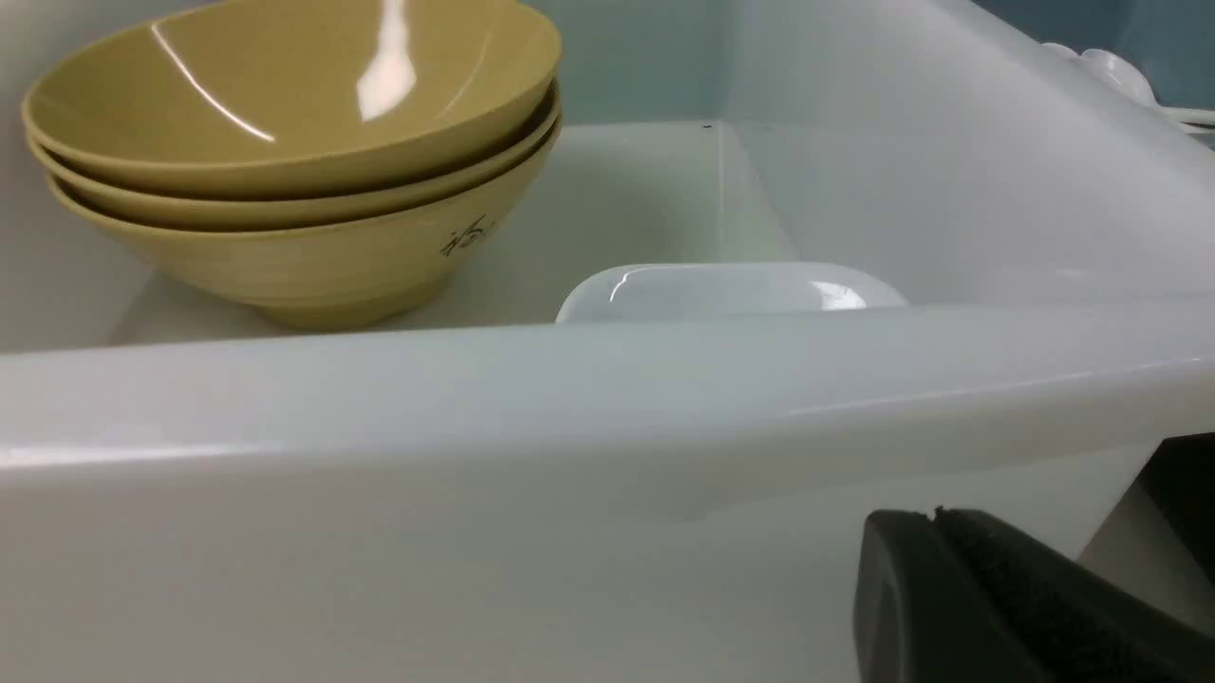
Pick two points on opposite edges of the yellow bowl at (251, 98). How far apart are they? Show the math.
Physical span ≈ 19.4 cm
Opposite edges: (26, 99), (541, 99)
Span in pixels = 541 - 26 = 515 px
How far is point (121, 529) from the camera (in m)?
0.134
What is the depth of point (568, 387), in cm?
13.6
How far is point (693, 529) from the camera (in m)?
0.151
